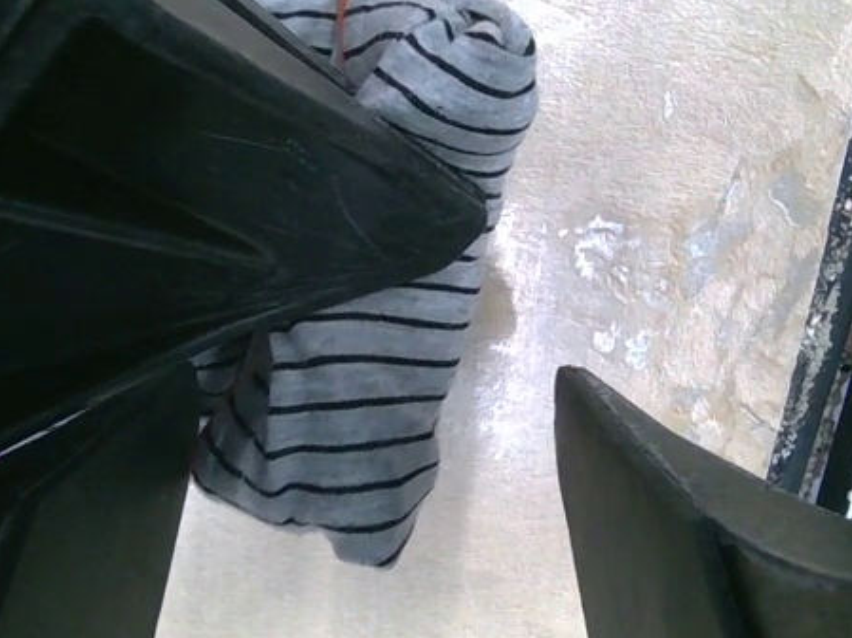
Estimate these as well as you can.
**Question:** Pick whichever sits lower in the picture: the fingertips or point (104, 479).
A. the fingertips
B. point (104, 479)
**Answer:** B.

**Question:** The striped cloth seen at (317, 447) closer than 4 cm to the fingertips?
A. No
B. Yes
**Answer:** B.

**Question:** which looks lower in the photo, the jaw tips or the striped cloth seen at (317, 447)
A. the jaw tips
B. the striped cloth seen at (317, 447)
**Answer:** B.

